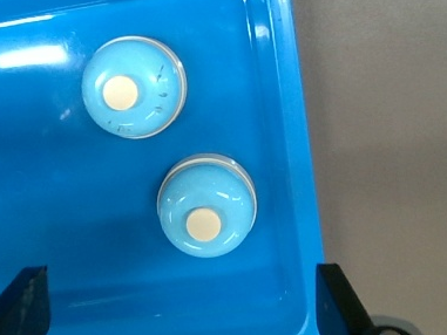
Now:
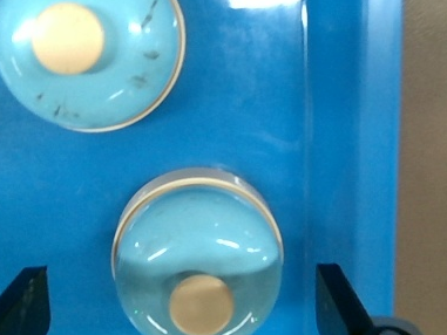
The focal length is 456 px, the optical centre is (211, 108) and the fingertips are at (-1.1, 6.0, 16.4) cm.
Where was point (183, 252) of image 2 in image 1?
[192, 198]
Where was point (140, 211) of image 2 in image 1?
[170, 179]
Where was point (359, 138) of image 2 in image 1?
[284, 125]
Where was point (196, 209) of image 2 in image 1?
[199, 175]
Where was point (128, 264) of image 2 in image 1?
[165, 207]
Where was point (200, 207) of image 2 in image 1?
[200, 174]
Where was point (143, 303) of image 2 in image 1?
[173, 226]
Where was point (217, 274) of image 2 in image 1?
[211, 207]
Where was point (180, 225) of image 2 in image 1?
[190, 184]
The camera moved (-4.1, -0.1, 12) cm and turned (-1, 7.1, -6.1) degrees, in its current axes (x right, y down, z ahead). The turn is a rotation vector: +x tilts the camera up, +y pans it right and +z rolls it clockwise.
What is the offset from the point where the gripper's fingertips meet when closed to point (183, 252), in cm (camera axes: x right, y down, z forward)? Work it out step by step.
In image 1: (192, 198)
Lens distortion: small
Without the rotation = (192, 198) rotated by (1, -7.1, 6.1) degrees = (126, 185)
Disparity in y = 185 - 252 = -67 px
Pixels from centre = 185 - 108 = 77 px
Depth = (focal length * move down - pixels from centre * move ahead) / disparity = (456 * (-0.1) - 77 * 12) / (-67) = (-45.6 - 924) / (-67) = -969.6 / (-67) = 14.5 cm
Right of the camera = (x - centre x) * depth / focal length = (183 - 211) * 14.5 / 456 = -0.9 cm
Down from the camera = (y - centre y) * depth / focal length = (252 - 108) * 14.5 / 456 = 4.6 cm
Offset = (right, down, depth) - fingertips = (-0.9, 4.6, 14.5) - (-1.1, 6.0, 16.4) = (0.2, -1.4, -1.9) cm
If I closed now, would that point be between the fingertips? maybe
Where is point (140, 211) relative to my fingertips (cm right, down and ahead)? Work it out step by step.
In image 1: (170, 179)
Lens distortion: small
Without the rotation = (170, 179) rotated by (1, -7.1, 6.1) degrees = (105, 164)
Disparity in y = 164 - 211 = -47 px
Pixels from centre = 164 - 108 = 56 px
Depth = (focal length * move down - pixels from centre * move ahead) / disparity = (456 * (-0.1) - 56 * 12) / (-47) = (-45.6 - 672) / (-47) = -717.6 / (-47) = 15.3 cm
Right of the camera = (x - centre x) * depth / focal length = (140 - 211) * 15.3 / 456 = -2.4 cm
Down from the camera = (y - centre y) * depth / focal length = (211 - 108) * 15.3 / 456 = 3.5 cm
Offset = (right, down, depth) - fingertips = (-2.4, 3.5, 15.3) - (-1.1, 6.0, 16.4) = (-1.3, -2.5, -1.1) cm
If I closed now, would that point be between the fingertips? no
